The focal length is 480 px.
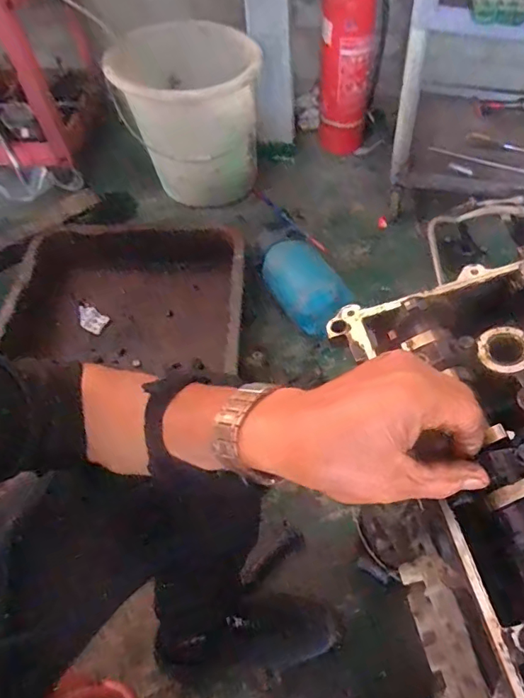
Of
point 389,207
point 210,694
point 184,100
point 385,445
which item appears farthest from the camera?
point 389,207

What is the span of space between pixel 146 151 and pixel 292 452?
105.0cm

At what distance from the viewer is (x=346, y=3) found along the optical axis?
1.12 meters

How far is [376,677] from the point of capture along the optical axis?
0.60 metres

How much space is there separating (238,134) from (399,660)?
3.527ft

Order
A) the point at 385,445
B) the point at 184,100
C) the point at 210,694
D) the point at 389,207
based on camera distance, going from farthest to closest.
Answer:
the point at 389,207 → the point at 184,100 → the point at 210,694 → the point at 385,445

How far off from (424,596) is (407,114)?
3.146ft

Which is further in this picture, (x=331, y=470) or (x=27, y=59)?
(x=27, y=59)

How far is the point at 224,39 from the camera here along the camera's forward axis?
1.19 metres

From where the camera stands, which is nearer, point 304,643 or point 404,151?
point 304,643

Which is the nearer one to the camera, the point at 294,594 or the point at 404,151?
the point at 294,594

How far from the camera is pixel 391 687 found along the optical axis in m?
0.59

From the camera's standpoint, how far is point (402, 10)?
48.42 inches

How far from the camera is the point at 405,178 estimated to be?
1.15 m

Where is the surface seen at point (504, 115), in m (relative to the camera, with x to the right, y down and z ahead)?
(0.652, -0.616, 1.241)

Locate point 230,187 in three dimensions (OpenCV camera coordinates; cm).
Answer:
(-5.9, -39.2, 125.5)

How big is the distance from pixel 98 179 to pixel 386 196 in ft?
2.26

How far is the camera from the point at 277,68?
115.5 cm

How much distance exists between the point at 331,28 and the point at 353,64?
0.293 feet

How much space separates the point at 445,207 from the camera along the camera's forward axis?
113.5cm

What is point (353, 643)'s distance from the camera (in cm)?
64.6

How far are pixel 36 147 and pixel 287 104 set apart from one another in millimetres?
577

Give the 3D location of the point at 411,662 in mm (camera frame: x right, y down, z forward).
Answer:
(206, 430, 602)
